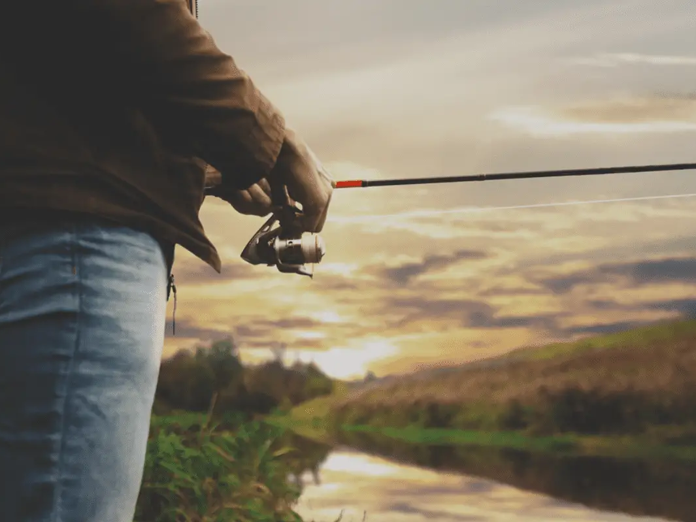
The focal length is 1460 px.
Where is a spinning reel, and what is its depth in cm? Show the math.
Pixel: (285, 243)
Opposite edges: (255, 232), (323, 255)
Size in the image = √((323 − 255)² + (255 − 232)²) = 72 px
Actual size ≈ 8.4 cm
Depth = focal length × actual size ÷ size in the image = 1460 × 8.4 ÷ 72 = 170.3 cm
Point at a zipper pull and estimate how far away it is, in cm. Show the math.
Pixel: (174, 299)
Opposite edges: (170, 272), (174, 334)
Size in the image = √((174 − 170)² + (334 − 272)²) = 62 px
Actual size ≈ 6.4 cm
Depth = focal length × actual size ÷ size in the image = 1460 × 6.4 ÷ 62 = 150.7 cm
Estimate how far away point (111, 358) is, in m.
1.28
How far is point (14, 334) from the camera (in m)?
1.26
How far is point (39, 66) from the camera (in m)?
1.31
